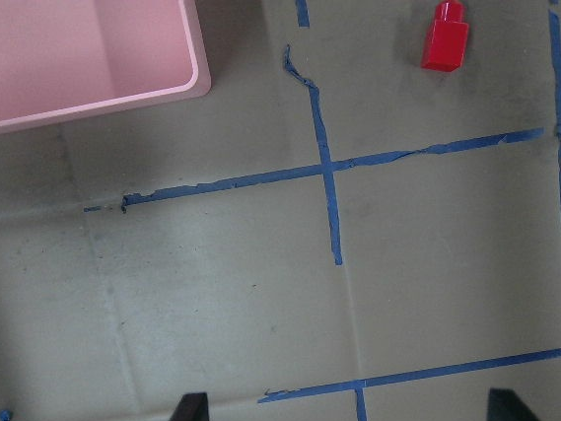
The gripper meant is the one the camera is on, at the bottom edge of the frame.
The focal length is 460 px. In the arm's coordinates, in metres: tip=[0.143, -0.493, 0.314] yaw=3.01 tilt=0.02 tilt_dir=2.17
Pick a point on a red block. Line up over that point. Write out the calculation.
Red block: at (446, 39)
Spot straight below the gripper: (320, 253)
Offset right in the image ≈ 0.117 m
Offset up in the image ≈ 0.198 m
Image right, in the arm's axes = (cos(yaw), sin(yaw)) = (cos(3.01), sin(3.01)) = (-0.991, 0.131)
Image up, in the arm's axes = (-sin(yaw), cos(yaw)) = (-0.131, -0.991)
Move = offset right × image right + offset up × image up = 0.117 × (-0.991, 0.131) + 0.198 × (-0.131, -0.991) = (-0.142, -0.181) m
Target = tip + move = (0.143, -0.493) + (-0.142, -0.181) = (0.001, -0.674) m
Length of the move = √((-0.142)² + (-0.181)²) = 0.230 m
Lined up to begin with (within 0.02 m)? 0.230 ≥ 0.02, so no
